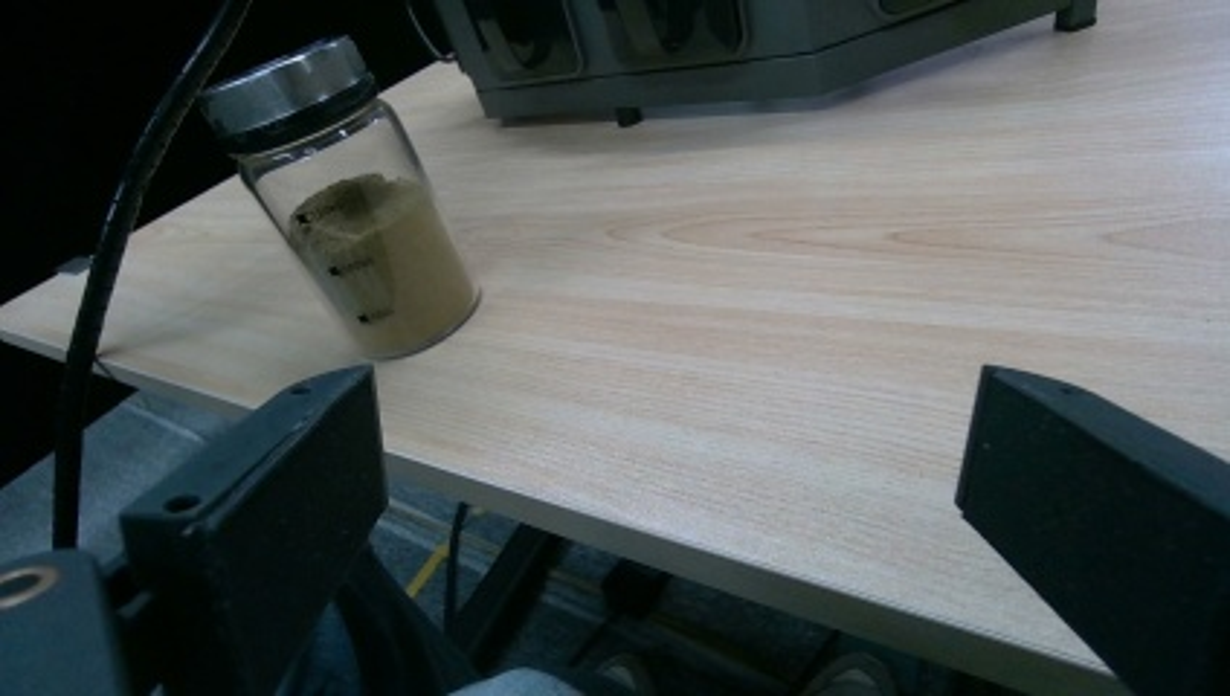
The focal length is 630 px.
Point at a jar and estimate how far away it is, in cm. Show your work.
Pixel: (306, 123)
Endpoints: (270, 65), (435, 341)
Size in pixels = sqrt((435 - 270)^2 + (341 - 65)^2) = 322 px
True size ≈ 9.2 cm
Depth = focal length * true size / size in pixels = 630 * 9.2 / 322 = 18.0 cm
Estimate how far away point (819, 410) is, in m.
0.143
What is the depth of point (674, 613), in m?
0.672
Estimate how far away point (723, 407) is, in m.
0.153
